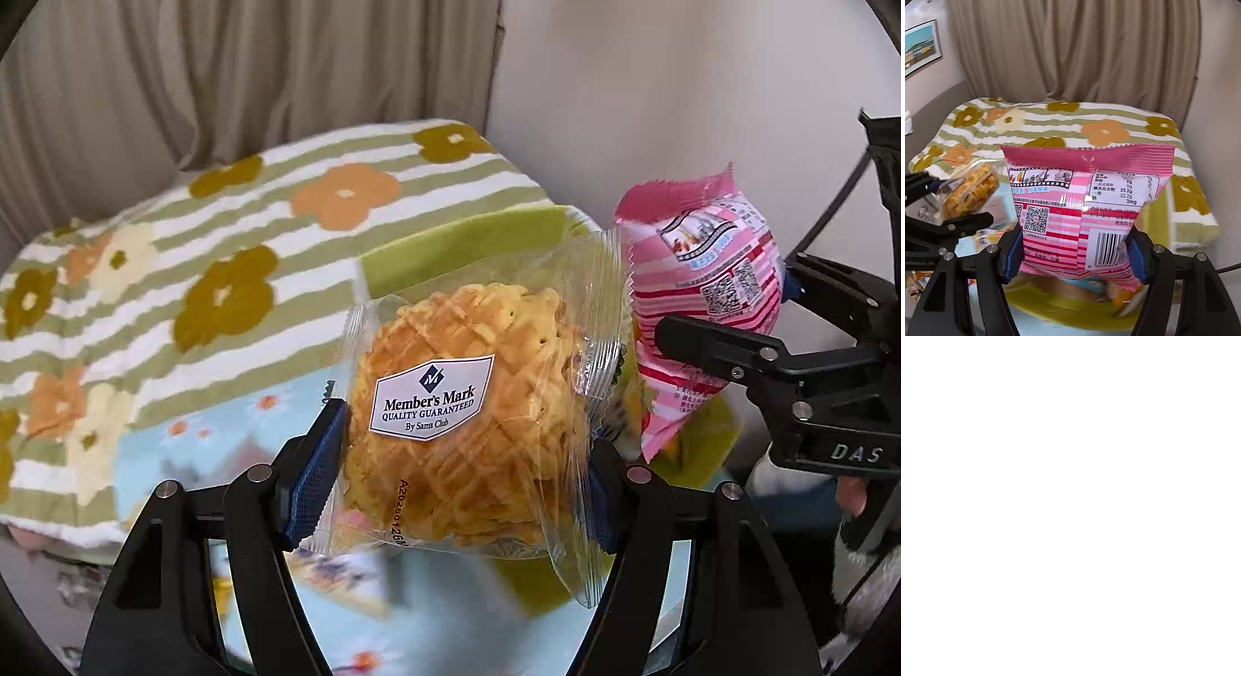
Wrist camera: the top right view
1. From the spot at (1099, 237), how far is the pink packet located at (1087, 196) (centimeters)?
2.3 cm
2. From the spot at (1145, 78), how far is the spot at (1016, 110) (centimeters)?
102.0 cm
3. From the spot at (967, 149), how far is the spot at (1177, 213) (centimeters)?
117.4 cm
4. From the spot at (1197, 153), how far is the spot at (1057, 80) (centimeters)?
112.4 cm
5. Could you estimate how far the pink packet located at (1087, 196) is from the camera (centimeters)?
8.1 cm
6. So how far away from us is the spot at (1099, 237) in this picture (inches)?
3.1 in
